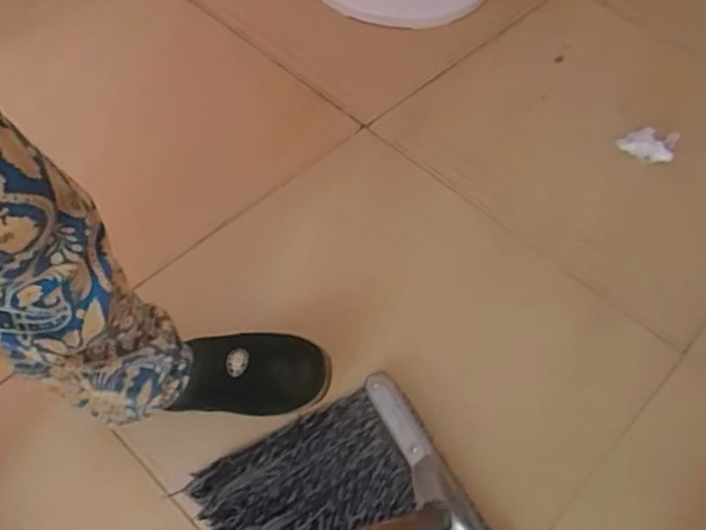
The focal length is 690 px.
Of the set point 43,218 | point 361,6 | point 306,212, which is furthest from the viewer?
point 361,6

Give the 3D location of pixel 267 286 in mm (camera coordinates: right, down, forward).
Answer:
(-125, 31, 1008)

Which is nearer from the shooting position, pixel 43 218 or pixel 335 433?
pixel 43 218

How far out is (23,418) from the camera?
0.926 metres

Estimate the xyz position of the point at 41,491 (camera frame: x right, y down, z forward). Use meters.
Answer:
(-0.414, 0.301, 0.914)

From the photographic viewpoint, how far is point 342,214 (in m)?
1.037

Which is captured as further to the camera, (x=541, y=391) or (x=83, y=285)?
(x=541, y=391)

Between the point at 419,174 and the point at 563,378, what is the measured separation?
1.249 feet

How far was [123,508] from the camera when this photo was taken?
935 mm

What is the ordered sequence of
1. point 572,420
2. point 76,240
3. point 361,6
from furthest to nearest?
point 361,6
point 572,420
point 76,240

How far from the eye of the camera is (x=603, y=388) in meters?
0.933

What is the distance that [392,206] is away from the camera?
1055 mm

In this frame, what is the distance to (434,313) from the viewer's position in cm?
100.1

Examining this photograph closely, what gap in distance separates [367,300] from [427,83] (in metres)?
0.506

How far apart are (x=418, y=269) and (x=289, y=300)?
0.640 feet

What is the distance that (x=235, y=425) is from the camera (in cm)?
84.9

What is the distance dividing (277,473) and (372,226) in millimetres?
397

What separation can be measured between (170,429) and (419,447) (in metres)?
0.305

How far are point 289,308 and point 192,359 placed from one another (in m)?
0.227

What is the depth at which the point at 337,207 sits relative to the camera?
1.045 meters

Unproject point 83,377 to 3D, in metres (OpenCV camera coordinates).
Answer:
(-0.277, 0.116, 0.708)

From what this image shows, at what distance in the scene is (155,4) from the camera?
1386 mm

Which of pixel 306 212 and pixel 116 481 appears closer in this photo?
pixel 116 481
